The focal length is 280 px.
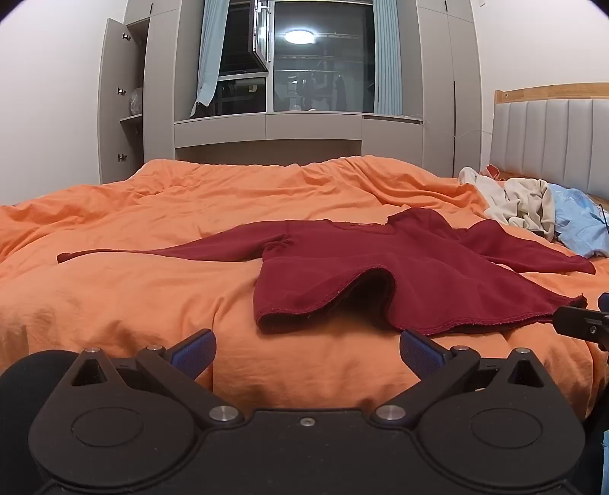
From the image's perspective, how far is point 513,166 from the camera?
1.207 meters

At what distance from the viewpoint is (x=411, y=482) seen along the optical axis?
0.123ft

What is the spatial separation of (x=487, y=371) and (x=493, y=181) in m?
1.235

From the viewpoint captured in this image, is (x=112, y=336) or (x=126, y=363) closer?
(x=126, y=363)

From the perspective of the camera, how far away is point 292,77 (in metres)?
2.401

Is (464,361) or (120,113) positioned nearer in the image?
(464,361)

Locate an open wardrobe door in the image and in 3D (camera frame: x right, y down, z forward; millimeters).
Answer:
(118, 99), at (-1506, -1290, 1599)

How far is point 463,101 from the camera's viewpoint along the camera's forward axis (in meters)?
1.706

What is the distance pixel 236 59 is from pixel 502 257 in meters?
2.671

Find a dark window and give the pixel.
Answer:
[320,61]

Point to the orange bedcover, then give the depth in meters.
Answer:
(133, 297), 0.211 meters

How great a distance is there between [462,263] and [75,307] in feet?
1.618

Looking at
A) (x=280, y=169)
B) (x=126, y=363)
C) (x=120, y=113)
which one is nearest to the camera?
(x=126, y=363)

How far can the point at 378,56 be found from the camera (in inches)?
77.14

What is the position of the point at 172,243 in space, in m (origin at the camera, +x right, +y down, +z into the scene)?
(-0.295, -0.041, 0.570)

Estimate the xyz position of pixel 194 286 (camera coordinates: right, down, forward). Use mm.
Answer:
(-109, 23, 257)

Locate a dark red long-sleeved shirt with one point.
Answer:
(343, 267)

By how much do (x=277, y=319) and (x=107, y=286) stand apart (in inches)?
6.84

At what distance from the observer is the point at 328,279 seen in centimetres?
21.1

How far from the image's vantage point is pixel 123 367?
0.076m

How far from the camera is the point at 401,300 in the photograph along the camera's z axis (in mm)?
230
